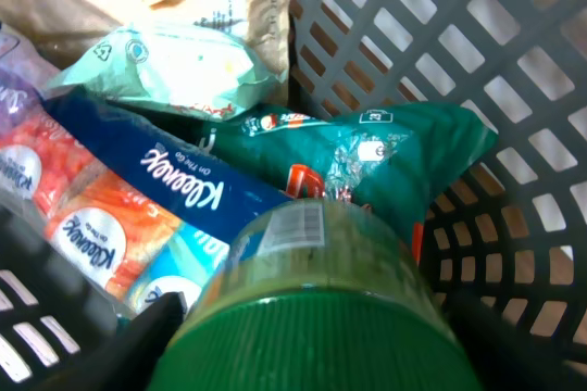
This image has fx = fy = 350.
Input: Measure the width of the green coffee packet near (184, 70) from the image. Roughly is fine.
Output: 2 inches
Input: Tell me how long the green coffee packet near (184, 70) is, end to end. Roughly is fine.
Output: 4 inches
